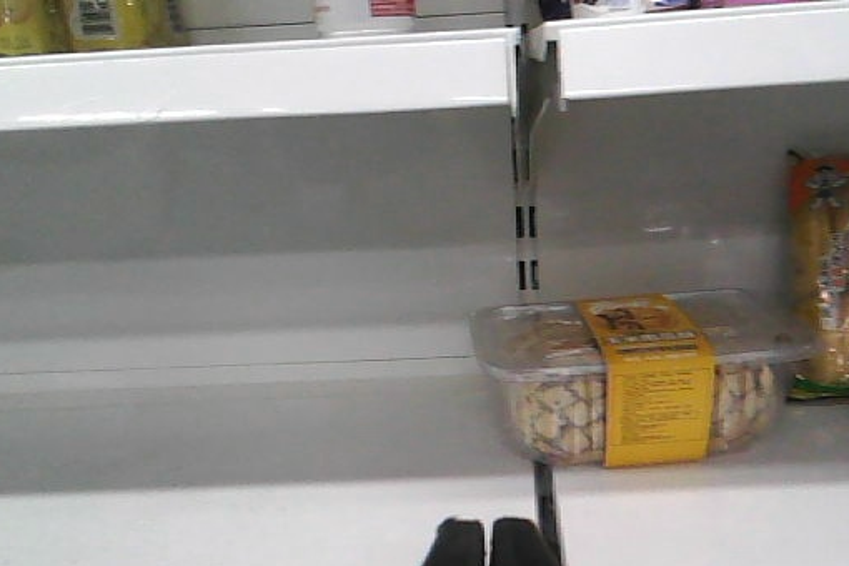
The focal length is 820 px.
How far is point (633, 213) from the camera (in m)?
0.72
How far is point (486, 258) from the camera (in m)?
0.74
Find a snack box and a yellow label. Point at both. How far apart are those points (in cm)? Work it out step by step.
Snack box: pixel (543, 357), depth ≈ 57.5 cm
Yellow label: pixel (658, 353), depth ≈ 55.4 cm
Offset across the image ≈ 7.6 cm
Depth offset = 57.5 - 55.4 = 2.1 cm
Total distance = √(offset across the image² + depth offset²) = √(7.6² + 2.1²) = 7.9 cm
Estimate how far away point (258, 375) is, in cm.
78.7
